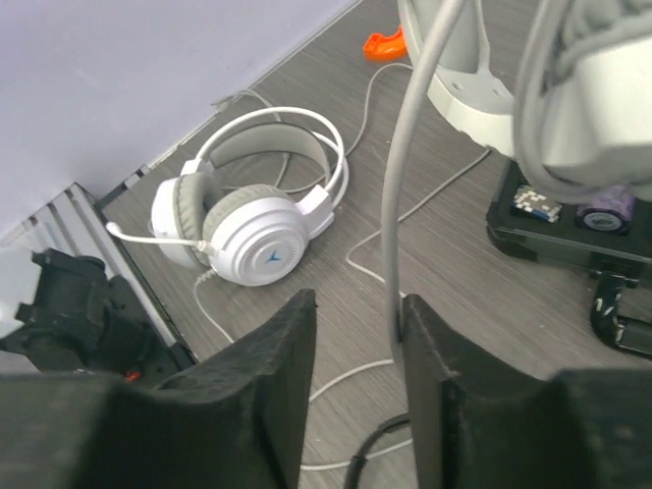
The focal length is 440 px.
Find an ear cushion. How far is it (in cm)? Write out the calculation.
Location: (252, 193)
Edges: (203, 225), (276, 187)
Span in pixels = √((276 − 203)² + (225 − 187)²) = 82 px
Real span ≈ 7.5 cm
Distance from the camera = focal length × real span ÷ span in pixels = 440 × 7.5 ÷ 82 = 40.2 cm
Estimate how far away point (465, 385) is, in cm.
7.1
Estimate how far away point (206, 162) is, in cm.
50.5
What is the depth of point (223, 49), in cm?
66.0
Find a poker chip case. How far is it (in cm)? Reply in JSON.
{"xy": [633, 259], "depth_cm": 33.0}
